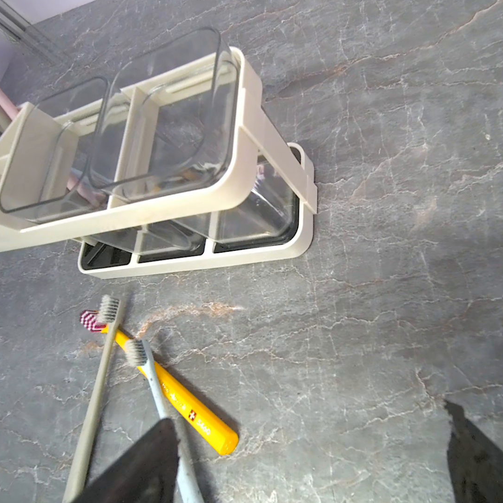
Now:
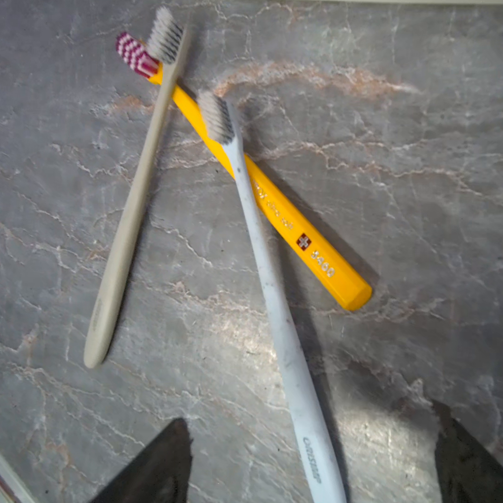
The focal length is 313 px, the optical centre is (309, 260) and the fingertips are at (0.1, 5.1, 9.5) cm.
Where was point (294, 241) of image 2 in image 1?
[187, 416]
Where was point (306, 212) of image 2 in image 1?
[196, 393]
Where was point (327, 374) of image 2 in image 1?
out of view
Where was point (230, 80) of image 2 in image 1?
[149, 321]
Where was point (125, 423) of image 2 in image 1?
out of view
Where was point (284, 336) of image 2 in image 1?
[185, 486]
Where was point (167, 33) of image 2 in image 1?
[108, 308]
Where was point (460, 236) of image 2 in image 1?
[277, 385]
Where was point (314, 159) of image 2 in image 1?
[198, 358]
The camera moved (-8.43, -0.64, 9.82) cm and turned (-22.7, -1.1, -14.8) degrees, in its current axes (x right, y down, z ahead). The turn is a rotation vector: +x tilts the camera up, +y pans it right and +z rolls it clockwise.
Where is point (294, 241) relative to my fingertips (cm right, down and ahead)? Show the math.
Match in image 1: (187, 416)
Lens distortion: small
Without the rotation = (187, 416) rotated by (22.7, 1.1, 14.8) degrees = (187, 250)
Disparity in x = 187 - 294 = -107 px
Pixels from centre = 187 - 309 = -122 px
Depth = (focal length * move right - pixels from centre * move ahead) / disparity = (313 * (-8.43) - (-122) * 9.82) / (-107) = (-2638.59 - (-1198.04)) / (-107) = -1440.55 / (-107) = 13.5 cm
Right of the camera = (x - centre x) * depth / focal length = (294 - 309) * 13.5 / 313 = -0.6 cm
Down from the camera = (y - centre y) * depth / focal length = (241 - 260) * 13.5 / 313 = -0.8 cm
From the fingertips = (right, down, depth) - fingertips = (-0.6, -0.8, 13.5) - (0.1, 5.1, 9.5) = (-0.7, -5.9, 4.0) cm
If I closed now, would that point be between the fingertips? no
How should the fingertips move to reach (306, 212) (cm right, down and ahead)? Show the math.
Match in image 1: (196, 393)
Lens distortion: small
Without the rotation = (196, 393) rotated by (22.7, 1.1, 14.8) degrees = (197, 233)
Disparity in x = 197 - 306 = -109 px
Pixels from centre = 197 - 309 = -112 px
Depth = (focal length * move right - pixels from centre * move ahead) / disparity = (313 * (-8.43) - (-112) * 9.82) / (-109) = (-2638.59 - (-1099.84)) / (-109) = -1538.75 / (-109) = 14.1 cm
Right of the camera ~ -0.2 cm
Down from the camera ~ -2.0 cm
From the fingertips = (right, down, depth) - fingertips = (-0.2, -2.0, 14.1) - (0.1, 5.1, 9.5) = (-0.3, -7.1, 4.6) cm
If I closed now, would that point be between the fingertips? no
